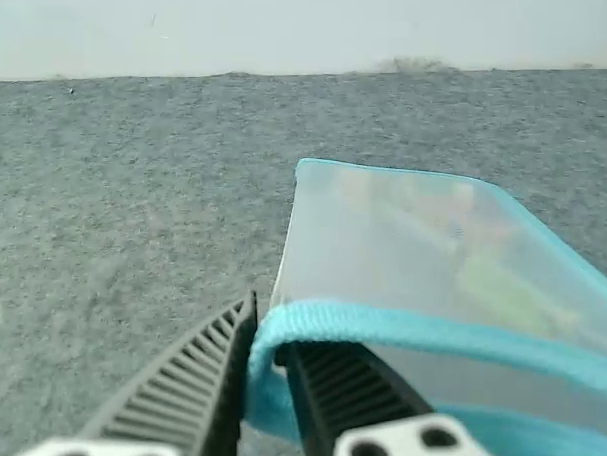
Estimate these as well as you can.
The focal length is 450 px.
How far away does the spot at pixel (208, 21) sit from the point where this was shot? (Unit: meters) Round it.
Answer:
0.34
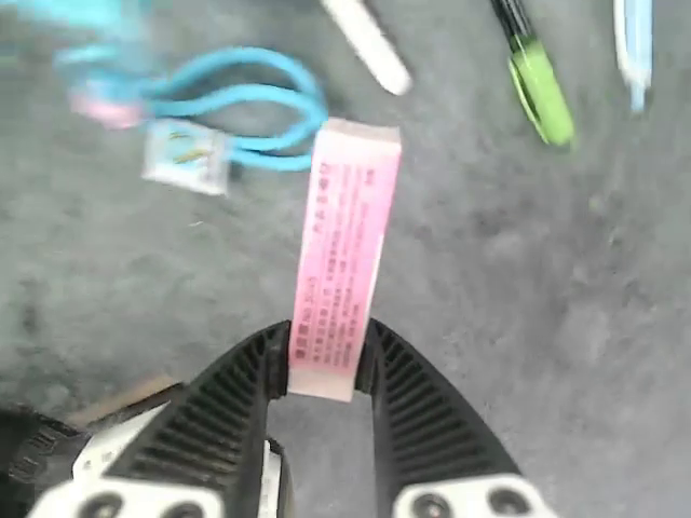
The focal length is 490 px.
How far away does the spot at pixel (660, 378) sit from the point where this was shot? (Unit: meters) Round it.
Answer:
0.27
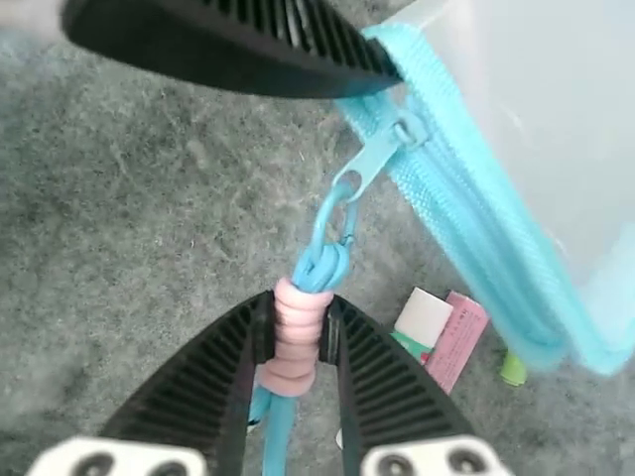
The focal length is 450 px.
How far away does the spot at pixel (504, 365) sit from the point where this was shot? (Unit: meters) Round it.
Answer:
0.22
